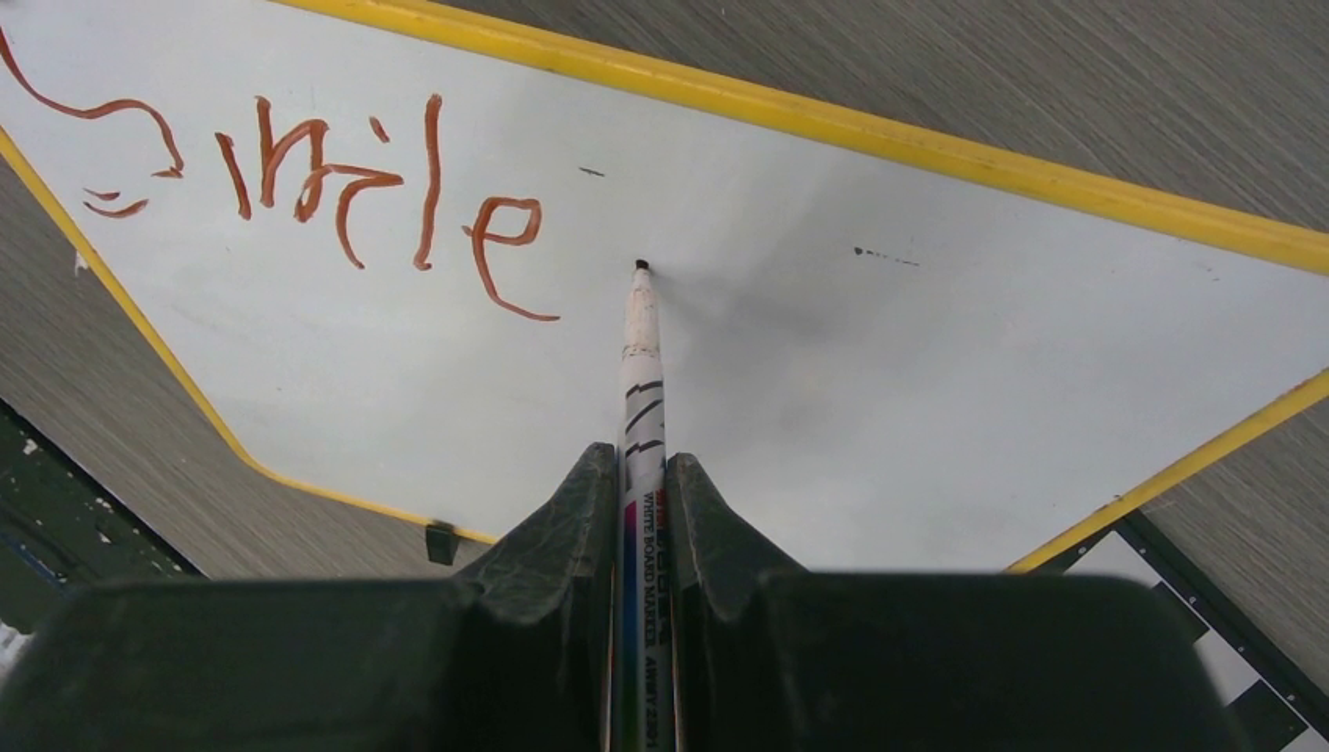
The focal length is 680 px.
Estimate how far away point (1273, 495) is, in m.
0.348
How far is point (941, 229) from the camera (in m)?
0.147
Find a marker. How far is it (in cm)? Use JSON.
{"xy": [643, 635], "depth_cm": 10.4}
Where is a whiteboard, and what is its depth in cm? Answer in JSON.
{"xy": [956, 351], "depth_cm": 17.4}
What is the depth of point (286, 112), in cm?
16.2
